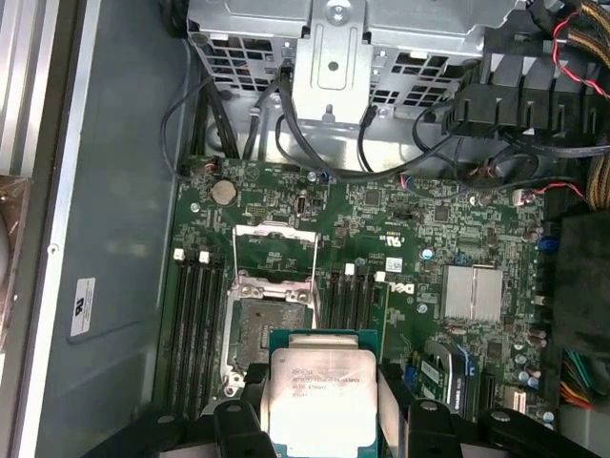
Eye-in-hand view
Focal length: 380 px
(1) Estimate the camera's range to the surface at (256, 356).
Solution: Maybe 303 mm.
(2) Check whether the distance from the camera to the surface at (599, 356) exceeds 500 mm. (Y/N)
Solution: N
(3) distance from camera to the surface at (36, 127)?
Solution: Close to 350 mm.
